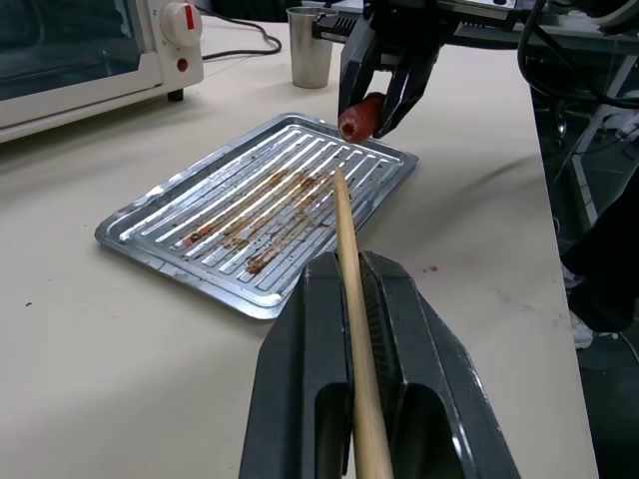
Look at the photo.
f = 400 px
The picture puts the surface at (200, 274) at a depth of 22cm.
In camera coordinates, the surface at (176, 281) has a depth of 22cm.
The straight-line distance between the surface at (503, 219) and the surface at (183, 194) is 23cm.
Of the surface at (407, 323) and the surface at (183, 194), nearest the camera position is the surface at (407, 323).
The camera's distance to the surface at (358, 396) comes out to 7cm.
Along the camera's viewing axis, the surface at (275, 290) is 21cm out.
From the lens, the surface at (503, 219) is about 29cm away.
